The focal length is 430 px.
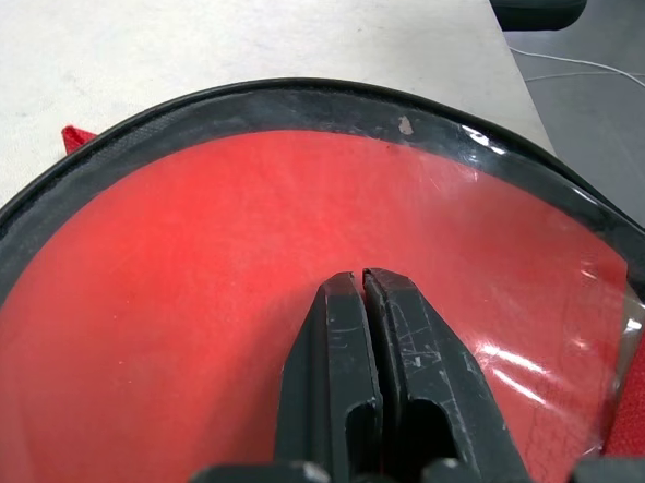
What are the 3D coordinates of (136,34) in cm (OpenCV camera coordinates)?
(-8.6, -9.7, 19.6)

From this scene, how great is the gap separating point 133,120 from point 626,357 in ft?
0.497

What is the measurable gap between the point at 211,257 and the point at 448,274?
0.208 ft

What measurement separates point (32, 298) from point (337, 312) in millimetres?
74

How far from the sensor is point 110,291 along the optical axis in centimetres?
10.2

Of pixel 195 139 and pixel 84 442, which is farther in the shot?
pixel 195 139

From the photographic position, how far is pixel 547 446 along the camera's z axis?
3.73 inches

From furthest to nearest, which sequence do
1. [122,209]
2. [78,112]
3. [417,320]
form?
[78,112] → [122,209] → [417,320]

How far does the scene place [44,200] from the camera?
112 millimetres

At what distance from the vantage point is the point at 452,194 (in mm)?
135

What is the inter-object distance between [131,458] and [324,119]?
11.3 cm

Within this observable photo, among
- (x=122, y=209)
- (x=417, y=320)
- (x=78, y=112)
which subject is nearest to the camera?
(x=417, y=320)

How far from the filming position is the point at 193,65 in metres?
0.186

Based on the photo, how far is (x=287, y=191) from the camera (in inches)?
5.02

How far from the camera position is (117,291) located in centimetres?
10.2

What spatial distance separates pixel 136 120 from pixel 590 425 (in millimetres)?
146

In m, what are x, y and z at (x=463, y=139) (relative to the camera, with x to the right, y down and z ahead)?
(0.048, -0.035, 0.148)

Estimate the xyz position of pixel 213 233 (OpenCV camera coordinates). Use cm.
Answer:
(-2.9, -0.2, 11.5)

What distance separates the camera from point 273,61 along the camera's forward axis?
19.3cm

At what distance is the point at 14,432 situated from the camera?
0.272 feet

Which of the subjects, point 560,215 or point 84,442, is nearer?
point 84,442

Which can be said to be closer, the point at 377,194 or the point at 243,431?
the point at 243,431

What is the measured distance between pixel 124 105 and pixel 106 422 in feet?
0.415
